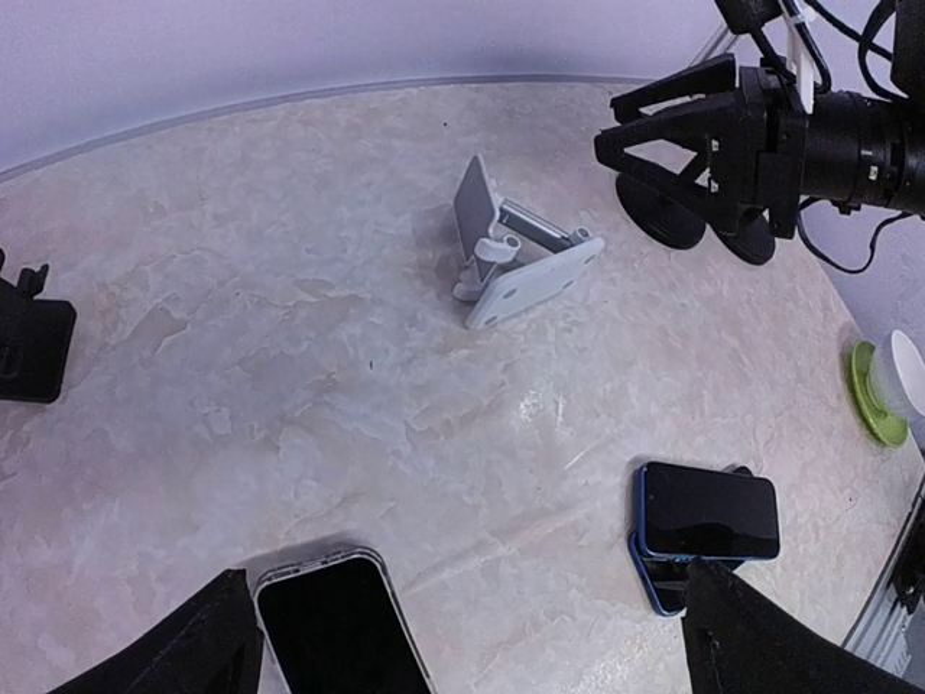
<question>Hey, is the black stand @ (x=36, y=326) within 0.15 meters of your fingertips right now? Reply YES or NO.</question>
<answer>NO</answer>
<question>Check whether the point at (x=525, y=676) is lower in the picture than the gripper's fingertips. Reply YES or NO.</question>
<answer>YES</answer>
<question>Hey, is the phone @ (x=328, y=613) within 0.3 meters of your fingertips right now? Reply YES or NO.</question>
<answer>YES</answer>
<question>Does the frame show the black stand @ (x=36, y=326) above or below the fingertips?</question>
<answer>above</answer>
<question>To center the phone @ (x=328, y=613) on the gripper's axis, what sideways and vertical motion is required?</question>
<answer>0.072 meters left, 0.144 meters down</answer>
